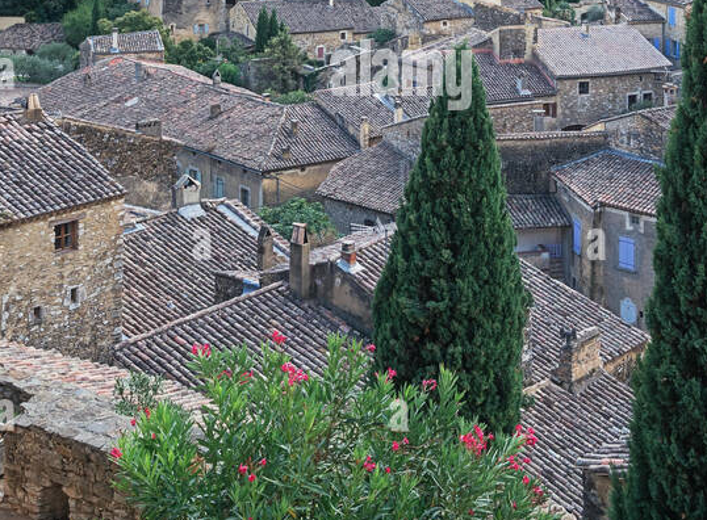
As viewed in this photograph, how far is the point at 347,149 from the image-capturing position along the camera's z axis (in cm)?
3844

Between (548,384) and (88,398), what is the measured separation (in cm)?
1099

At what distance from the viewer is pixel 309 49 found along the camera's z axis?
57992mm

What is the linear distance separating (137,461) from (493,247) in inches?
334

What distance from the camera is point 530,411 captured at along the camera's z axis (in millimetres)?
17614

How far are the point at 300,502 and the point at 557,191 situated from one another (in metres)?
27.6

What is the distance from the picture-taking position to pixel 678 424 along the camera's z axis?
9.07m

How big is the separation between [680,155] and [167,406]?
5193 mm

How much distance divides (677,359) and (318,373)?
12.1 ft

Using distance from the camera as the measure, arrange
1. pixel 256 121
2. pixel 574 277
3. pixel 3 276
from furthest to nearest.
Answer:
pixel 256 121
pixel 574 277
pixel 3 276

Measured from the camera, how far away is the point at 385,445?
586 centimetres

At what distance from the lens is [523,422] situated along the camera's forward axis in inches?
662

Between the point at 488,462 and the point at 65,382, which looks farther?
the point at 65,382

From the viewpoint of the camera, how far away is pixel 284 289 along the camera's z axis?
19232 millimetres

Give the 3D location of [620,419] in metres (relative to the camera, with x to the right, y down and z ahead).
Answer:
(3.94, 2.33, 18.11)

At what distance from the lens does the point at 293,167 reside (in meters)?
37.3

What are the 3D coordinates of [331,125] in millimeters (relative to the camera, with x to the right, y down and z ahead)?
(-696, -4394, 39534)

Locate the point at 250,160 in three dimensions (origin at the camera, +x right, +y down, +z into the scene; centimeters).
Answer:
(-314, -305, 3728)

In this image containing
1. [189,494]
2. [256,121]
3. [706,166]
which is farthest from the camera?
[256,121]

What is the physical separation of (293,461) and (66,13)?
6316 cm

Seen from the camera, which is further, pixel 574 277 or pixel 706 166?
pixel 574 277

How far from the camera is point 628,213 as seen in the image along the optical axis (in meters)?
29.2

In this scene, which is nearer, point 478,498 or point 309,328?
point 478,498
